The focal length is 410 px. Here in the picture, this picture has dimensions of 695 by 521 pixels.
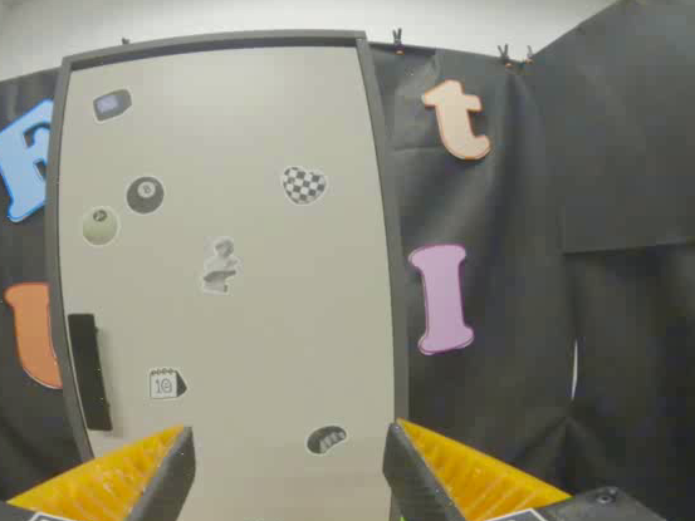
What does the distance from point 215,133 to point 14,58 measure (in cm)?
167.7

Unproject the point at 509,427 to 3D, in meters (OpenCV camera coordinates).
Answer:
(0.503, 0.549, 1.065)

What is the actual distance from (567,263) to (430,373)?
54.7 cm

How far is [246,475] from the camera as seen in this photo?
0.397 metres

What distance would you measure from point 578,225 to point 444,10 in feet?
4.083

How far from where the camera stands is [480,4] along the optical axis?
1.544m

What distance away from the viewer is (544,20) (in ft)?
5.303

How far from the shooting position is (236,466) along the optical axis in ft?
1.295

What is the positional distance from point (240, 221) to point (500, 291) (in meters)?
0.865

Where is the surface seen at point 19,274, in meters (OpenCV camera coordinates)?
(-0.793, 0.027, 0.774)

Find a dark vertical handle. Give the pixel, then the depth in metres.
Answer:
(87,369), 0.355 metres

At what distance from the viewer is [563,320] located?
1.082 metres

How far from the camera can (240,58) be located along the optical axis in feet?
1.424

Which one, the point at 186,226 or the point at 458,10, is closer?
the point at 186,226

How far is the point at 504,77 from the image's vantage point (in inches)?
45.19

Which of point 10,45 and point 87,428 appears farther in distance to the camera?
point 10,45

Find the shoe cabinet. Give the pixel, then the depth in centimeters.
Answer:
(226,304), 40.2 centimeters

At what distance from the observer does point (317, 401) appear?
1.364ft

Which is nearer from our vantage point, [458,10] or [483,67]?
[483,67]
